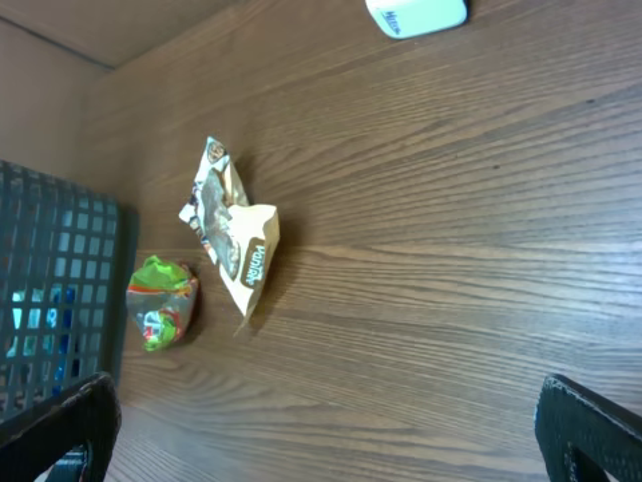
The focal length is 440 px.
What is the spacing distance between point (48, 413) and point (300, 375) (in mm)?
416

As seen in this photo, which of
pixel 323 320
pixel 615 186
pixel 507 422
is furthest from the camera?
pixel 323 320

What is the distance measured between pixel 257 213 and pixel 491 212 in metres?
0.241

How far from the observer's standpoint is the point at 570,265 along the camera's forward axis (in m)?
0.325

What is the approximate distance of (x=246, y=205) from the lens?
54.8 centimetres

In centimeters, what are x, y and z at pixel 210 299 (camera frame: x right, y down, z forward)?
(-14.8, 7.8, 58.7)

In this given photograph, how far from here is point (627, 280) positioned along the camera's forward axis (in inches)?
11.84

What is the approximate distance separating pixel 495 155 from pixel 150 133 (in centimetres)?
60.6

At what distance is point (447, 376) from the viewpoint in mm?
371

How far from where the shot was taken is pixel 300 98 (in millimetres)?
536

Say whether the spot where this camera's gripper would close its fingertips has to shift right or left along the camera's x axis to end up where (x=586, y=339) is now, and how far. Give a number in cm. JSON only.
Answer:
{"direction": "right", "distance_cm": 19.2}

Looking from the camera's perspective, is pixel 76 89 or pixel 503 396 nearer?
pixel 503 396

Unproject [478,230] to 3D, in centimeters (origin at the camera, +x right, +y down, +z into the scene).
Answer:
(13.6, -0.9, 37.3)

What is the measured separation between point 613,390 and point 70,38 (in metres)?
1.030

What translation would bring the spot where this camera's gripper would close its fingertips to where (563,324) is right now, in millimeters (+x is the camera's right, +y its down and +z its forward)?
(182, 28, 227)

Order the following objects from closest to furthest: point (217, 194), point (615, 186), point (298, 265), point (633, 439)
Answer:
1. point (633, 439)
2. point (615, 186)
3. point (298, 265)
4. point (217, 194)

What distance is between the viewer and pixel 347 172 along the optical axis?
0.473 metres

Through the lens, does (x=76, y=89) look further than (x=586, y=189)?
Yes

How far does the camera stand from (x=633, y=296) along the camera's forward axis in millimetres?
298

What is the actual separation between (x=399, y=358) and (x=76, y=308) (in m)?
0.503

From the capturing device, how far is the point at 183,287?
58.1 centimetres

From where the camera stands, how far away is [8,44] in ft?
2.878

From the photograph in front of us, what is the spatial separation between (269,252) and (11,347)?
39.1cm

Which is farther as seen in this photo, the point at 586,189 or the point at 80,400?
the point at 586,189

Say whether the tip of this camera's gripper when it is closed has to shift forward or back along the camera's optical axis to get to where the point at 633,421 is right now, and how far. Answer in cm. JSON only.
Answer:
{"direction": "back", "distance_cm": 2.5}

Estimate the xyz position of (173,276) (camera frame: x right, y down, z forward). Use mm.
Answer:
(-199, 48, 586)

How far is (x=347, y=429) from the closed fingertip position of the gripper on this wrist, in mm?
364
